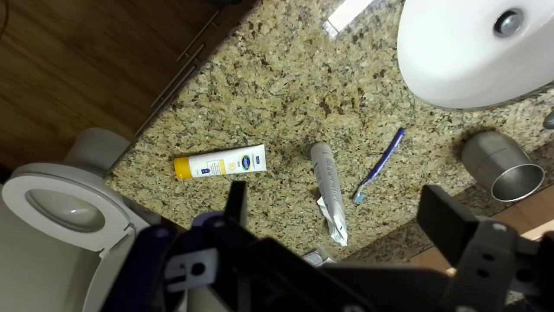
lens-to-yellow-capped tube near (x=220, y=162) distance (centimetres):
57
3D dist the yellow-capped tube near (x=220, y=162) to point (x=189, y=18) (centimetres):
95
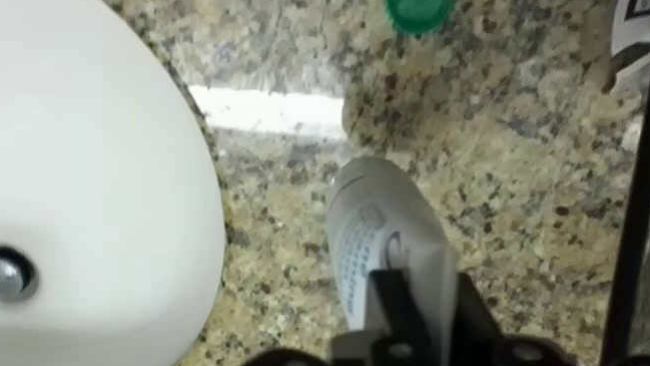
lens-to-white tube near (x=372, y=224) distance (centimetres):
18
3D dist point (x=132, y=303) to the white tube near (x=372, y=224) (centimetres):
29
